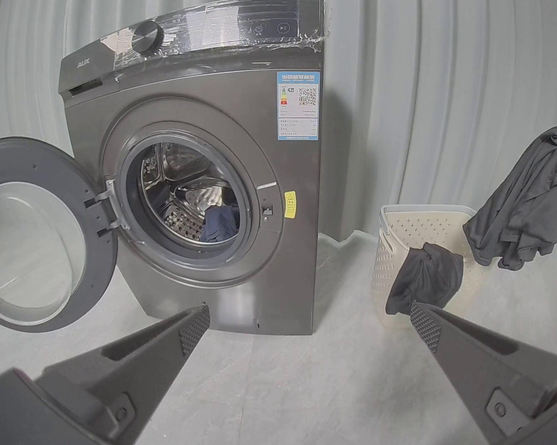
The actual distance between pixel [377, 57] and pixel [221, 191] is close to 83.3 cm.
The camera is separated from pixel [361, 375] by 52.3 cm.
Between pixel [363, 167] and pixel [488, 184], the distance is 73.2 cm.
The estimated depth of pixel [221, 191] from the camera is 75.5 cm.
